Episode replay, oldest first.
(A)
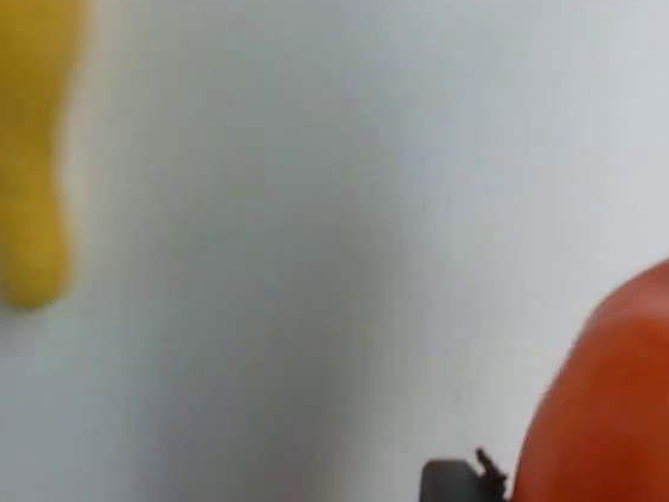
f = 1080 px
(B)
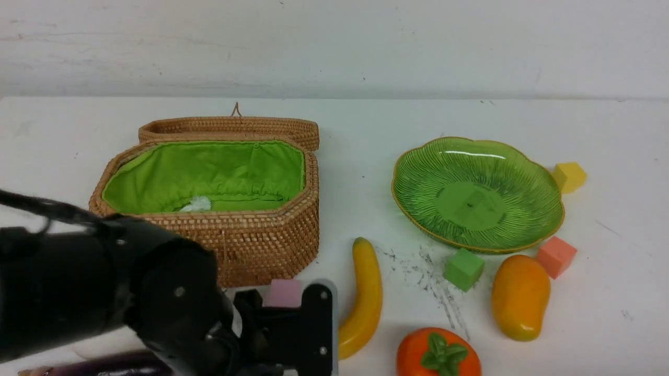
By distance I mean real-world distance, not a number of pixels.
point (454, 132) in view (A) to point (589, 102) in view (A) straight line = 0.8 inches
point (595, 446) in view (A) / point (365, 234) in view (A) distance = 3.2 inches
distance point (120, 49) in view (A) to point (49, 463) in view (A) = 2.6 inches
